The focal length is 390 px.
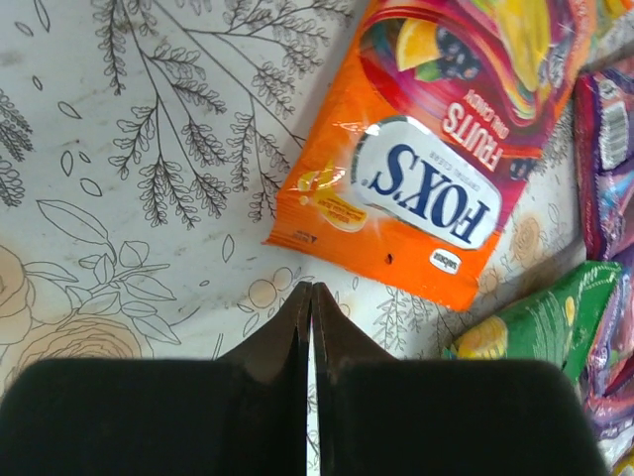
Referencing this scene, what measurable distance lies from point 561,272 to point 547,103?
145 millimetres

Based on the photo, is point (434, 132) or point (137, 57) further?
point (434, 132)

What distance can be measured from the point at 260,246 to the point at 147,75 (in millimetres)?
67

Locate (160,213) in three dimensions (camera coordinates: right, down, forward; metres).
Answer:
(-0.051, -0.010, 0.124)

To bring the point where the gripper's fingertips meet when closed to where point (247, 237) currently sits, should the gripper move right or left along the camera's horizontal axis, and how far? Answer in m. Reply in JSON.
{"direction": "left", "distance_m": 0.023}

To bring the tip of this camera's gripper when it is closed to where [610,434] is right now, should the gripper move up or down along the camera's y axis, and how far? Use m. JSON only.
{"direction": "down", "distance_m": 0.165}

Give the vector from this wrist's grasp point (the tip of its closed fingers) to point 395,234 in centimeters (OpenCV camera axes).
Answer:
(3.6, -2.2, 1.6)

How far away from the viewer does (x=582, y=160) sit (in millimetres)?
234

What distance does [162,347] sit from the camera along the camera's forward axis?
5.34 inches

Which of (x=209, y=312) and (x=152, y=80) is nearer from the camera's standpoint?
(x=152, y=80)

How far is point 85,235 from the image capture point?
4.51 inches

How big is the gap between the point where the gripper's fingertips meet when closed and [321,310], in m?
0.038

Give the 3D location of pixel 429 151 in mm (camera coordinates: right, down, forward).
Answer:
(42, -35, 146)

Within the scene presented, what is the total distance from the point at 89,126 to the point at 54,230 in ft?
0.104

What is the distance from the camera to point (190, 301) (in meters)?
0.137

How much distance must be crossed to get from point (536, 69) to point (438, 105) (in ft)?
0.206

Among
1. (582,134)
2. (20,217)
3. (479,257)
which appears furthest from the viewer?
(582,134)

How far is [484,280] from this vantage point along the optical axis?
0.227 metres

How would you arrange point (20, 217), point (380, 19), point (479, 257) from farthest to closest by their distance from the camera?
point (479, 257), point (380, 19), point (20, 217)

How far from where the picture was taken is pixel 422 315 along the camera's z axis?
20.5 cm

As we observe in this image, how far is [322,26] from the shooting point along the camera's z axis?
0.136 meters

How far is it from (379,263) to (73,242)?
0.374 feet

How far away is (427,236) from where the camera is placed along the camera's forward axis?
171mm

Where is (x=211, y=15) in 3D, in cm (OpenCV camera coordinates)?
(-3.3, -7.0, 11.7)

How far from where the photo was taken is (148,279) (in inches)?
5.01

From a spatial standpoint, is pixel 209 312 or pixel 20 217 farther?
pixel 209 312

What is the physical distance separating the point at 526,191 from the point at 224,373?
0.237 metres
